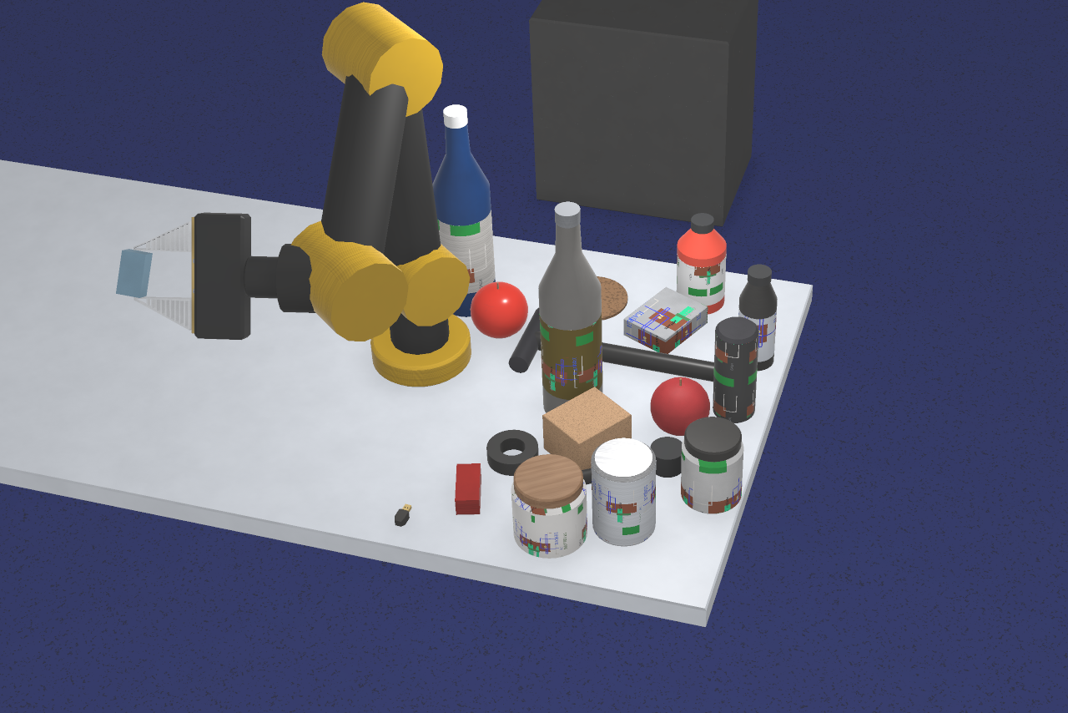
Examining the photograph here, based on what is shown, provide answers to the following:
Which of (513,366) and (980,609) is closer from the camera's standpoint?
(513,366)

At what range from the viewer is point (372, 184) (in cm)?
208.6

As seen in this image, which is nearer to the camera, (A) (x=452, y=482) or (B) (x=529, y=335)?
(A) (x=452, y=482)

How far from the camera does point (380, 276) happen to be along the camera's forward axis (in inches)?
80.47

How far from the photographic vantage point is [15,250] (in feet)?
8.795

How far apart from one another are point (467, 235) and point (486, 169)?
1.815 meters

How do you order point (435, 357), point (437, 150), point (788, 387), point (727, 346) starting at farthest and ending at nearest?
point (437, 150) → point (788, 387) → point (435, 357) → point (727, 346)

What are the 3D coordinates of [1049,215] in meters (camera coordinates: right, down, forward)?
(1.109, -0.303, 4.009)

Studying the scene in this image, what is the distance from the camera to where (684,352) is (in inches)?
96.21

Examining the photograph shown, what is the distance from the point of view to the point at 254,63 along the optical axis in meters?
4.641

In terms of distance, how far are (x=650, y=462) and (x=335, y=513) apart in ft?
1.287

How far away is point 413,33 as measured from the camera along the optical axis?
212.4 cm

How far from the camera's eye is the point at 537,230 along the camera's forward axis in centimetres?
403.7

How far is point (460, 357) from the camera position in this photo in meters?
2.408

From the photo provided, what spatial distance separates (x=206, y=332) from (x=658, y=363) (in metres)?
0.610

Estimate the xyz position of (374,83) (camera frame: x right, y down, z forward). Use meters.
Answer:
(-0.181, -0.309, 2.106)

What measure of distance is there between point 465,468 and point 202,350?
17.87 inches
